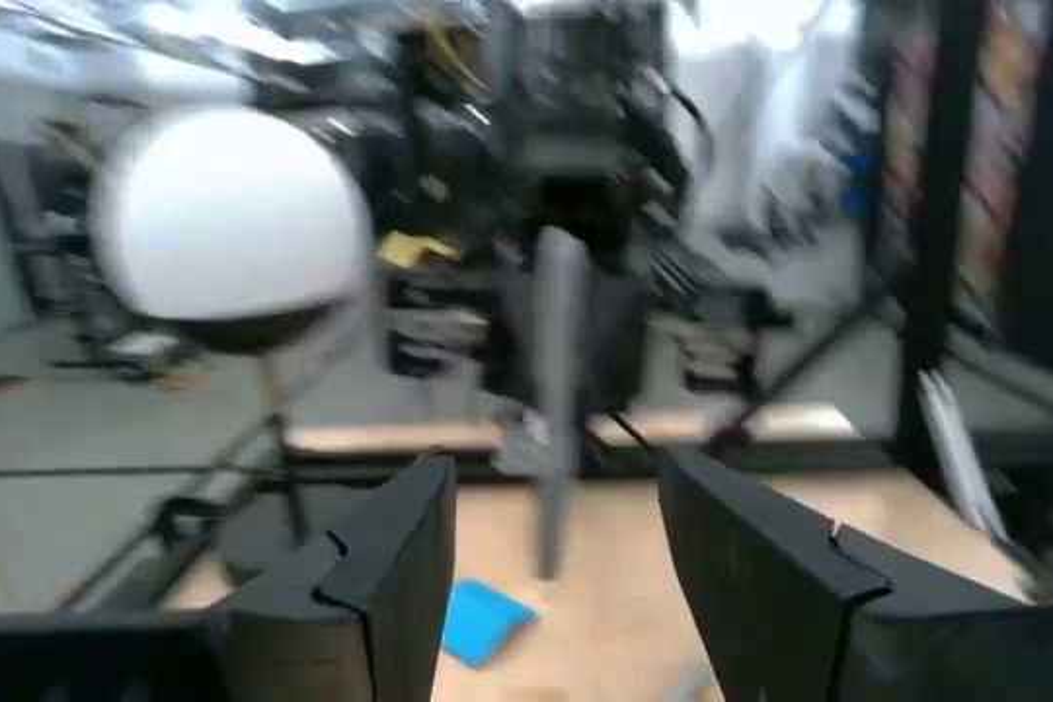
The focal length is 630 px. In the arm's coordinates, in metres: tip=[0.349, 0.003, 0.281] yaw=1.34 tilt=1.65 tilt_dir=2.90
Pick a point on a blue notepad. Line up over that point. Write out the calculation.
Blue notepad: pixel (488, 615)
Spot straight below the gripper: below the image
Error right in the image ~ -0.041 m
Error up in the image ~ 0.335 m
Image right, in the arm's axes = (cos(yaw), sin(yaw)) = (cos(1.34), sin(1.34)) = (0.229, 0.973)
Image up, in the arm's axes = (-sin(yaw), cos(yaw)) = (-0.973, 0.229)
Move = error right * image right + error up * image up = -0.041 * (0.229, 0.973) + 0.335 * (-0.973, 0.229) = (-0.335, 0.037) m
New position = tip + move = (0.349, 0.003) + (-0.335, 0.037) = (0.014, 0.040) m
Distance to move = sqrt((-0.335)**2 + 0.037**2) = 0.337 m
Lined up already (within 0.02 m)? 0.337 >= 0.02, so no
